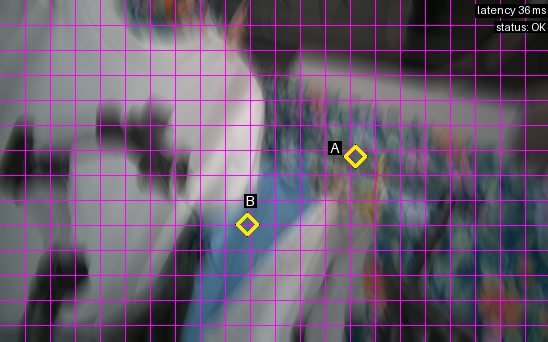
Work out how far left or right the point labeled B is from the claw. Left by 0.074 m.
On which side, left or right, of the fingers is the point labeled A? Right.
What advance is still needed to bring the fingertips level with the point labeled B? Approximately 0.227 m.
